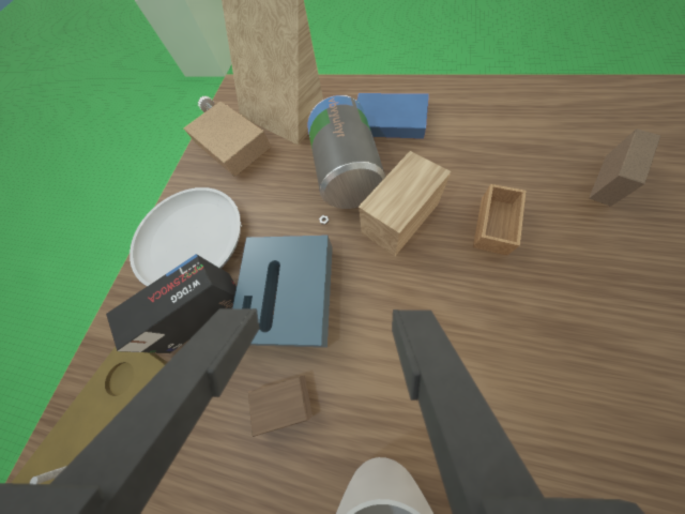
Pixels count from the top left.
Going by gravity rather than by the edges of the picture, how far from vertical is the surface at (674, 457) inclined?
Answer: About 90°
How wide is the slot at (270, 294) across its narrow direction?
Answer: About 1.3 cm
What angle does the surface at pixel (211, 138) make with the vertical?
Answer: About 90°
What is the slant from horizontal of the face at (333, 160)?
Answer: About 24°
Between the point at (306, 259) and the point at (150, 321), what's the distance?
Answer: About 14.7 cm
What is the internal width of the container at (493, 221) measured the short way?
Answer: About 2.9 cm
